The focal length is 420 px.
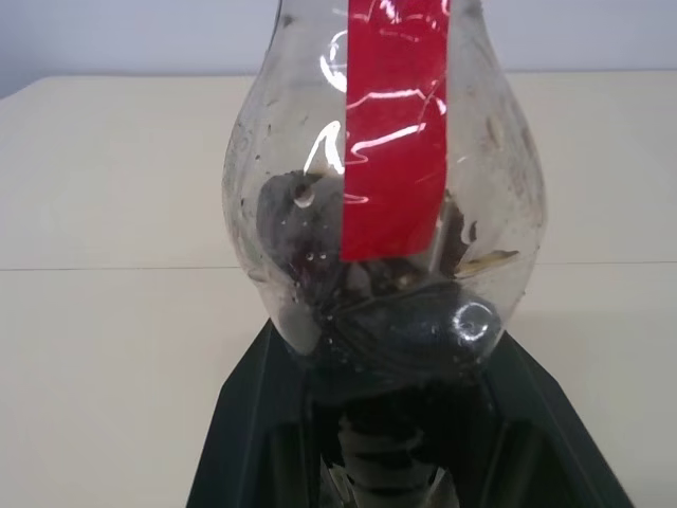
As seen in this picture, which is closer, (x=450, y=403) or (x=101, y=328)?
(x=450, y=403)

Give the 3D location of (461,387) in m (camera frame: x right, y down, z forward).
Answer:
(0.019, 0.020, 0.065)

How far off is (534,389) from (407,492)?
0.029m

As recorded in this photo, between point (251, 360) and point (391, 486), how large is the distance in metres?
0.032

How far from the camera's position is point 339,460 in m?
0.069

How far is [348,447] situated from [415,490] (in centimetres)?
1.7

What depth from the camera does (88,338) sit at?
0.184 metres

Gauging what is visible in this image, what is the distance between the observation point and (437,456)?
0.070 meters

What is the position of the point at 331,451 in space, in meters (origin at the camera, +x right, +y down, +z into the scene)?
(-0.001, 0.032, 0.068)

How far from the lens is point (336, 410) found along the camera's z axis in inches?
2.49

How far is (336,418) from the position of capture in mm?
64

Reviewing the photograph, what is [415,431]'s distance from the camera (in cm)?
6.5

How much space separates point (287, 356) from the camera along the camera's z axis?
0.068m

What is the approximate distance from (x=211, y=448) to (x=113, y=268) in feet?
0.642

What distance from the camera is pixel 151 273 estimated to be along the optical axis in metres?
0.218
